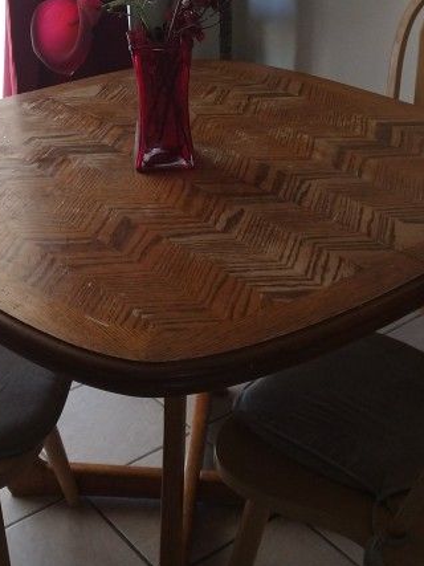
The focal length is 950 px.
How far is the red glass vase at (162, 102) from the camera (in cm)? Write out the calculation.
Edges: (160, 37), (163, 170)
Actual size ≈ 21.6 cm
Size in pixels = sqrt((163 - 160)^2 + (170 - 37)^2) = 133 px
Distance from the camera = focal length * actual size / size in pixels = 950 * 21.6 / 133 = 154.3 cm
